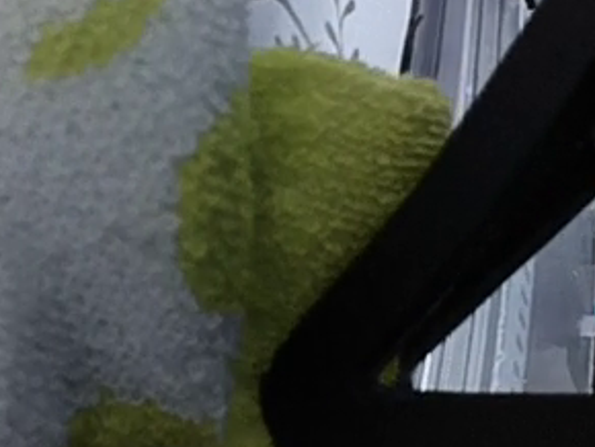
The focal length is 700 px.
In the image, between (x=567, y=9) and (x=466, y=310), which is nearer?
(x=567, y=9)

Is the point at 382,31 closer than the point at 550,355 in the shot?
Yes

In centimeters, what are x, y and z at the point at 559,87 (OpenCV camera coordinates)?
(2.6, -1.4, 6.6)

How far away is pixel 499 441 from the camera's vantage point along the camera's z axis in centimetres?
6.8

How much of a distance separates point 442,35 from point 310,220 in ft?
0.552

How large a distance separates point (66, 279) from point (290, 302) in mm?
29

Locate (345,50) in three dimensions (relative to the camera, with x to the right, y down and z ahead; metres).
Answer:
(0.010, -0.037, 0.146)

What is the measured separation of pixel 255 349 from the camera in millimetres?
81

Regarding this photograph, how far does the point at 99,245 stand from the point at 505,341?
226 mm

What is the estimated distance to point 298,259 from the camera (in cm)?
8.0

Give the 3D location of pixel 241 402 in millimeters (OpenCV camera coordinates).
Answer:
(-7, 21, 80)

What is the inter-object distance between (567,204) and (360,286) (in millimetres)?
36

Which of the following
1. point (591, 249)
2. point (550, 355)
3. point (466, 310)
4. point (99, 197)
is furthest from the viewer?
point (591, 249)

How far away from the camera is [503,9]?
0.297 m

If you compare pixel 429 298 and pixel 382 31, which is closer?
pixel 429 298

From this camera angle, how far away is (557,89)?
0.066 meters

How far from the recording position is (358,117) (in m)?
0.080

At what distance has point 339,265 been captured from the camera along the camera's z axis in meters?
0.081

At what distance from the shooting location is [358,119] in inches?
3.15

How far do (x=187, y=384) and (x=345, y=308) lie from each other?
2.0 cm

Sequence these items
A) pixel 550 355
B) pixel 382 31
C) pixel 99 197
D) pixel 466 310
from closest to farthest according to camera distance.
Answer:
pixel 99 197, pixel 466 310, pixel 382 31, pixel 550 355

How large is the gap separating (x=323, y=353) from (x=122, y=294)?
0.025m

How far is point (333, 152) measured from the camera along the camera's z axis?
0.260ft
